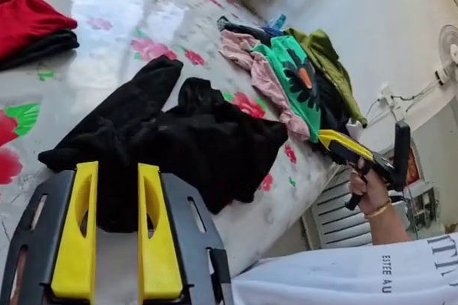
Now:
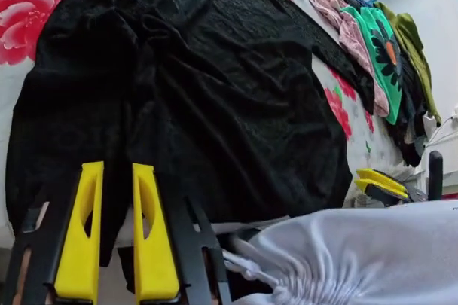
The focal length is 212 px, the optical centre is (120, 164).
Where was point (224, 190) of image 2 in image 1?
hidden
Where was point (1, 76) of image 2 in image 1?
out of view
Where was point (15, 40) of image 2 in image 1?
out of view
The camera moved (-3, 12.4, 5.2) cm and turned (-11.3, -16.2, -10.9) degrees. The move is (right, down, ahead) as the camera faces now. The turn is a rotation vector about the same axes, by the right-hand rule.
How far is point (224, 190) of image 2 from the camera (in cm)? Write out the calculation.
Same point in image 1: hidden, so can't triangulate
Depth: about 25.2 cm
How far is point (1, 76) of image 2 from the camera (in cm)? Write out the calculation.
Same point in image 1: out of view, so can't triangulate
Depth: about 25.0 cm
